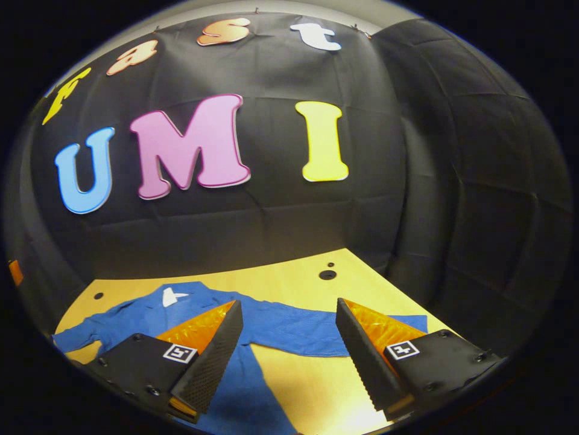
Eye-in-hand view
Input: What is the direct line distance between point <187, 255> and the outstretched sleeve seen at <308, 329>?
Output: 46.0 centimeters
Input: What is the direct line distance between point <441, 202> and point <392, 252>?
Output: 35.1 centimeters
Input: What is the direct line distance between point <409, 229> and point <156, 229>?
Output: 97.3 centimeters
